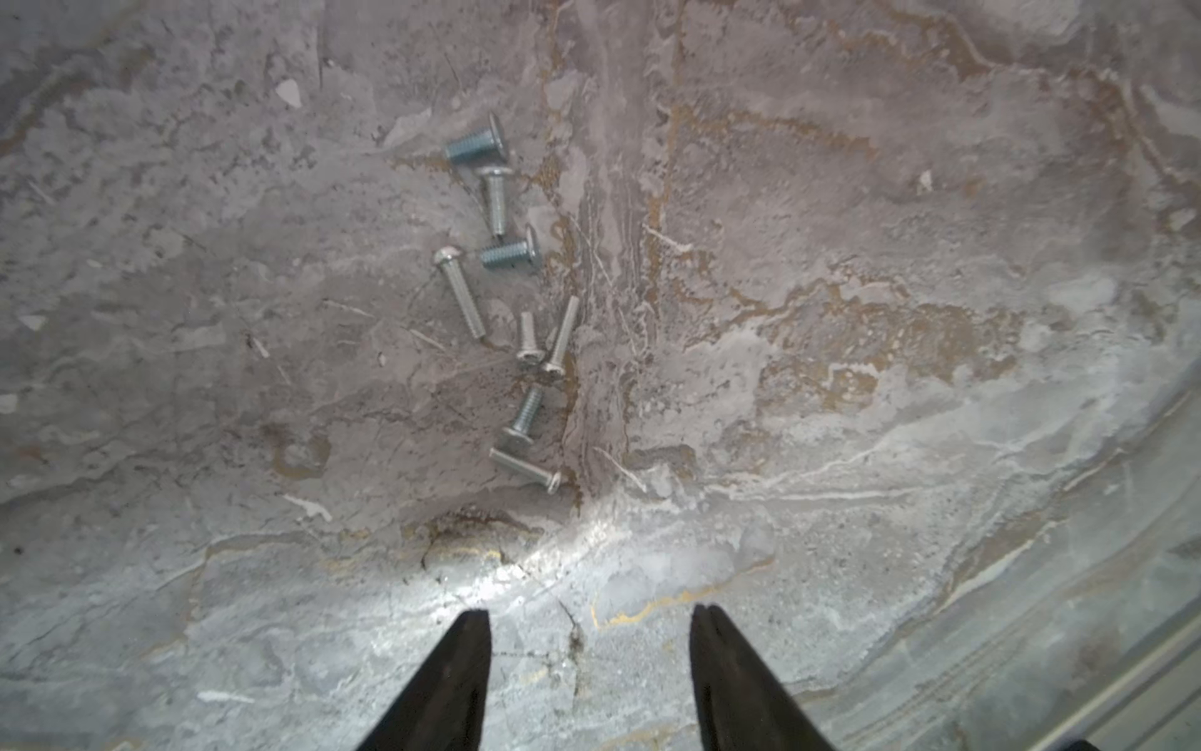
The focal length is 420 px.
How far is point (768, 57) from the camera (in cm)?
12.5
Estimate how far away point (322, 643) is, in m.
0.116
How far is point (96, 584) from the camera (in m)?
0.102
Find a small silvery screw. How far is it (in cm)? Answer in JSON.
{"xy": [552, 366], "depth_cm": 11.9}
